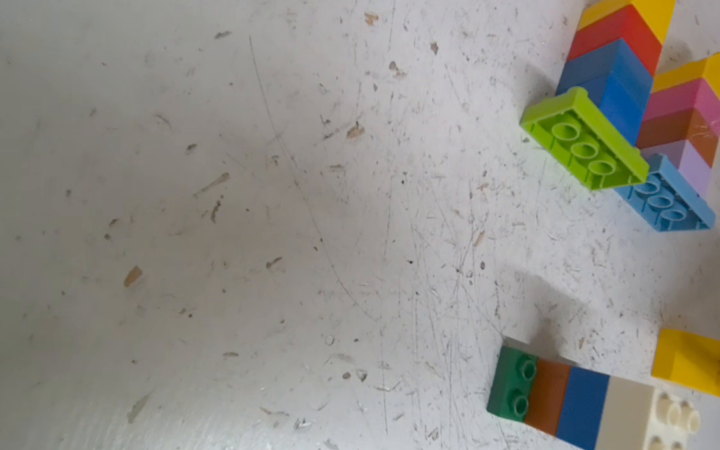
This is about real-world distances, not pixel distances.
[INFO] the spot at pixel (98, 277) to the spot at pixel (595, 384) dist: 18.9 centimetres
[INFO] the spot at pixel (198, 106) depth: 15.1 centimetres
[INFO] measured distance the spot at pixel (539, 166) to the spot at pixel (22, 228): 21.3 centimetres
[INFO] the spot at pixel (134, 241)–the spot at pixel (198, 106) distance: 4.7 centimetres
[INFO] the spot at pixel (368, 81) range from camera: 18.0 centimetres
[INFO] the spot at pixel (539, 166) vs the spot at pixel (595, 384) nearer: the spot at pixel (595, 384)
